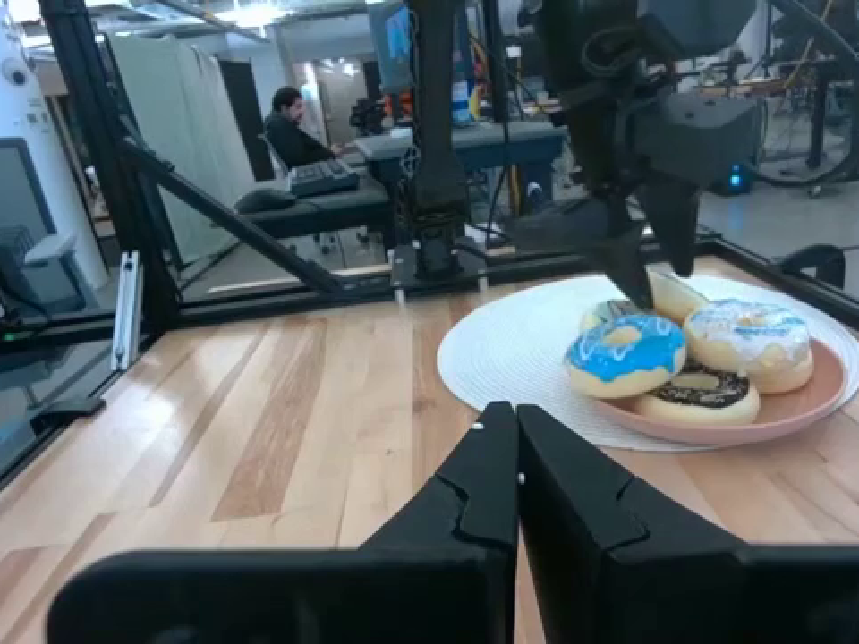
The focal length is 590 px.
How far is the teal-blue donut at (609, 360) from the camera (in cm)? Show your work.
Real span ≈ 8.1 cm
Opposite edges: (565, 356), (684, 339)
Span in pixels = √((684 - 565)² + (356 - 339)²) = 120 px
Distance from the camera = focal length · real span / span in pixels = 590 · 8.1 / 120 = 39.8 cm
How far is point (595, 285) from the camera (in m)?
0.69
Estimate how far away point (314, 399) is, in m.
0.52
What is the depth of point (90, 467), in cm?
45.8
